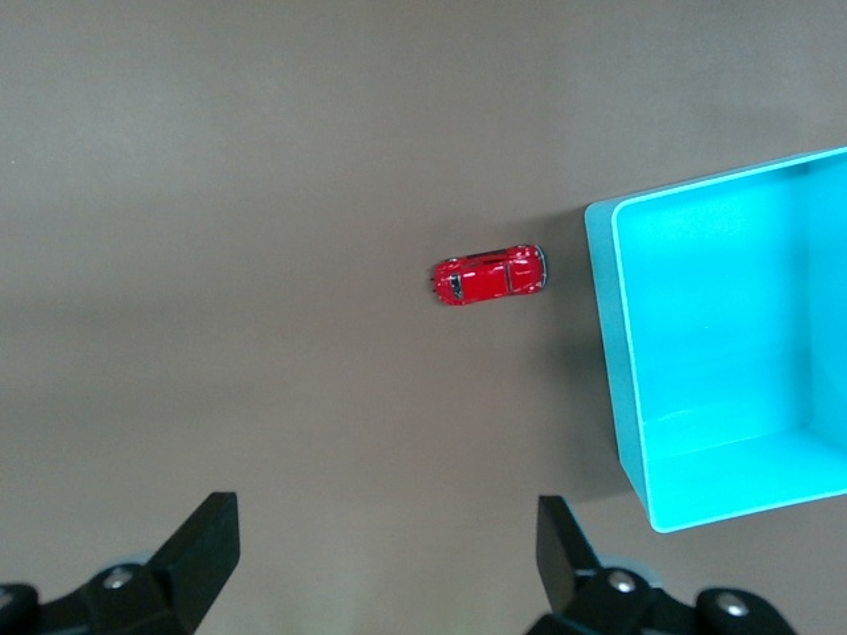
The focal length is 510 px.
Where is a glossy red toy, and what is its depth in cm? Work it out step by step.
Location: (516, 270)
Opposite edges: (433, 284), (546, 266)
Size in pixels = √((546 - 433)² + (284 - 266)²) = 114 px
Physical size ≈ 11.2 cm
Depth = focal length · physical size / size in pixels = 510 · 11.2 / 114 = 50.1 cm
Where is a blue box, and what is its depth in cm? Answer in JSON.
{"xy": [721, 270], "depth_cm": 52.3}
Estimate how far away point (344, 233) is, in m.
0.502
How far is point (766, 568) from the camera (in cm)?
63.0
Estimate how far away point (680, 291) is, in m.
0.528
